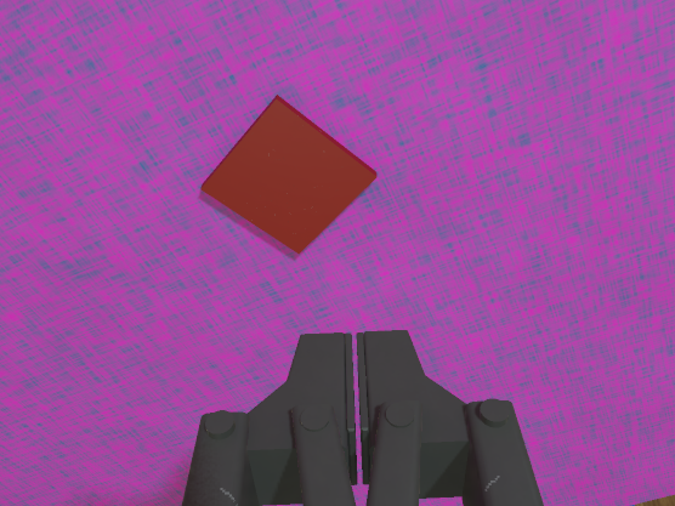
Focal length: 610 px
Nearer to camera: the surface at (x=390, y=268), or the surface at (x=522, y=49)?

the surface at (x=522, y=49)

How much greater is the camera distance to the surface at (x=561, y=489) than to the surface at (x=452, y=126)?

approximately 13.8 cm

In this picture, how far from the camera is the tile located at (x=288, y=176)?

approximately 23.0 cm

